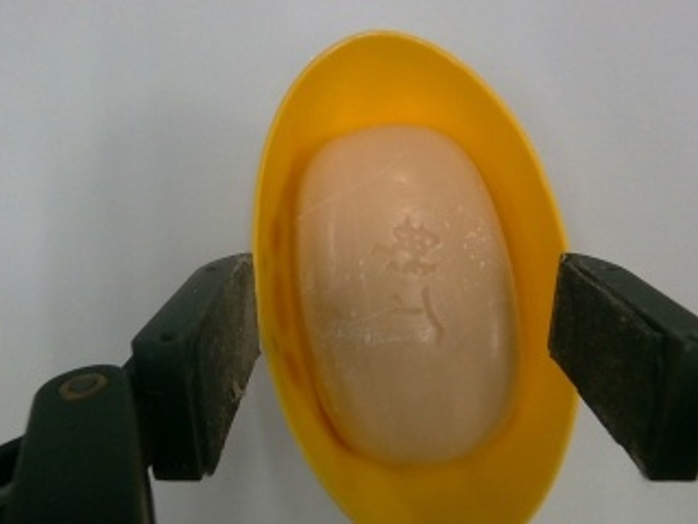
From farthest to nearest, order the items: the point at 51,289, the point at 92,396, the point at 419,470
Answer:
the point at 51,289
the point at 419,470
the point at 92,396

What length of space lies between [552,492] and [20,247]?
20.1 centimetres

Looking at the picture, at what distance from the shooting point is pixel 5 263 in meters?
0.17

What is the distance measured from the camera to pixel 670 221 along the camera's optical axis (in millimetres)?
169

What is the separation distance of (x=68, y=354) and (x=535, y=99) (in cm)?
19.0

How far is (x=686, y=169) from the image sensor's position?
17.2 centimetres

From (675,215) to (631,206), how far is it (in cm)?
1.7

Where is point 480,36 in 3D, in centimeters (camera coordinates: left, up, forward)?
(-5.1, 8.8, 18.1)

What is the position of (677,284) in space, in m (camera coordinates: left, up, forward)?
(-0.118, -0.008, 0.165)

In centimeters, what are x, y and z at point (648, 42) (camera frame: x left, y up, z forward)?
(-11.8, 8.6, 18.0)

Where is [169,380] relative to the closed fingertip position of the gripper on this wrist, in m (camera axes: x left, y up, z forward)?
(0.038, -0.010, -0.045)

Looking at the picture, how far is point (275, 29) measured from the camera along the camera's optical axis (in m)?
0.18

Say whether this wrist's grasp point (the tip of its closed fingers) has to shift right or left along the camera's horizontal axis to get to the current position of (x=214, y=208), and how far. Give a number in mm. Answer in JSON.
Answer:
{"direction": "left", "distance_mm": 61}

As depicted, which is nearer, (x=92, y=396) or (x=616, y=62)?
(x=92, y=396)

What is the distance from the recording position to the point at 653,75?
0.18 meters

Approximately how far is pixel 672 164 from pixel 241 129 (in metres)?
0.16

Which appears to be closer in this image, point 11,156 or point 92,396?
point 92,396

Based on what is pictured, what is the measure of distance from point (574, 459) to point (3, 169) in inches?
8.83

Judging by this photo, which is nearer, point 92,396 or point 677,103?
point 92,396

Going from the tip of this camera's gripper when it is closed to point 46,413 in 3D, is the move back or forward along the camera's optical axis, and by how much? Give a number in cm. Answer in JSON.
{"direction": "back", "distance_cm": 5.2}

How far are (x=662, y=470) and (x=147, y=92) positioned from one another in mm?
189

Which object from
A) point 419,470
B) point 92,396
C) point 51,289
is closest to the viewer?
point 92,396

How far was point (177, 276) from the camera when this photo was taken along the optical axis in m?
0.17

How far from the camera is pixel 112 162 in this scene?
17.4 cm

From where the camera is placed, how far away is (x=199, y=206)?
17.1cm

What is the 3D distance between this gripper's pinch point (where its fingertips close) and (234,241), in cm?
7.9

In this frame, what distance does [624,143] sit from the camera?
174 mm
